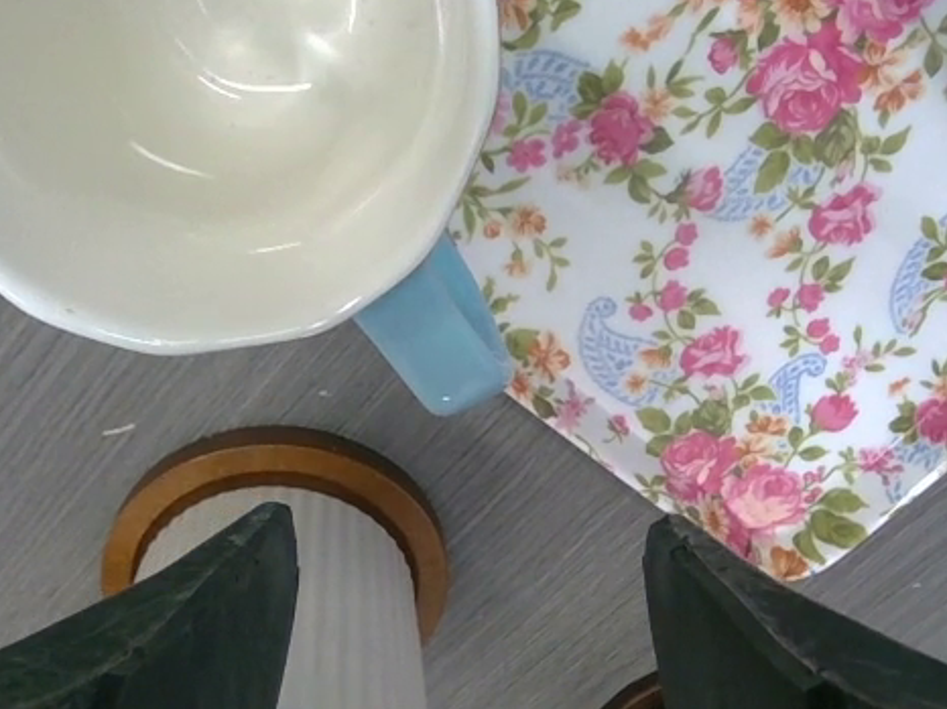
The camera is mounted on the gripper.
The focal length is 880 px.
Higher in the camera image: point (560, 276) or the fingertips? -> In the camera image, point (560, 276) appears higher than the fingertips.
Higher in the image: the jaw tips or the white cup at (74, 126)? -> The white cup at (74, 126) is higher in the image.
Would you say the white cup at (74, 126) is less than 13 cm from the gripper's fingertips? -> Yes.
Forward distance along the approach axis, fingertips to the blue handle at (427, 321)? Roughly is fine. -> Something like 2 cm.
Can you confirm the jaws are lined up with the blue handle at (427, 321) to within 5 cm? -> Yes.
